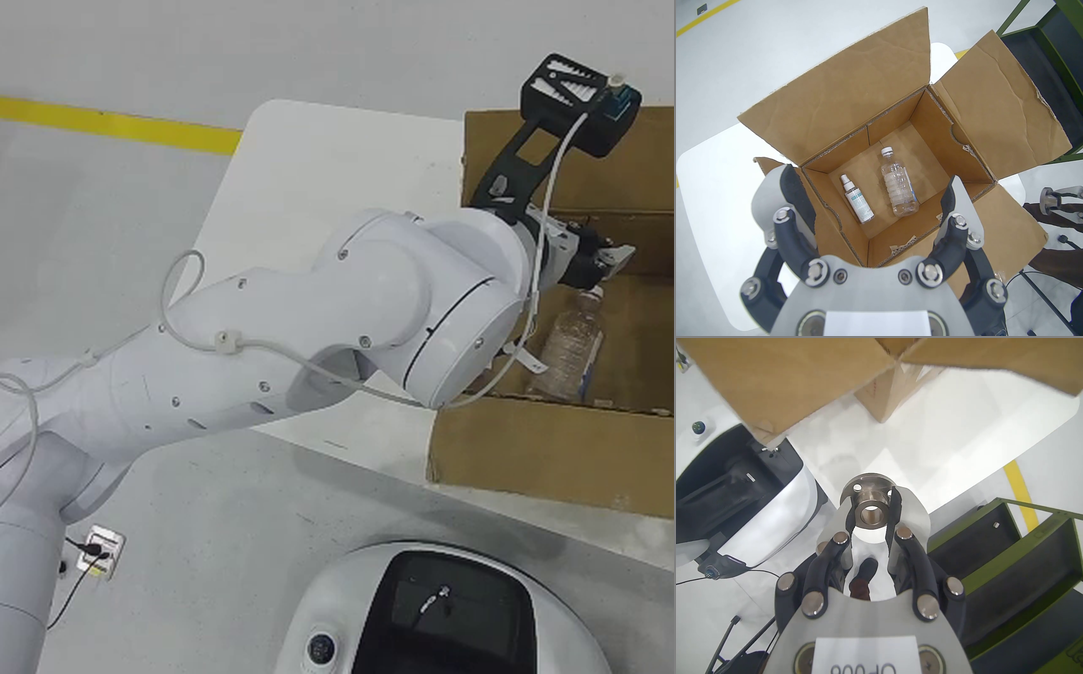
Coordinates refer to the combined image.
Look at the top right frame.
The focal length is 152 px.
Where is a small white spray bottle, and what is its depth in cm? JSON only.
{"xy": [856, 198], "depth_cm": 39.0}
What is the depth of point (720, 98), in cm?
107.8
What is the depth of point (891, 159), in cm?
41.7
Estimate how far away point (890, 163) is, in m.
0.400
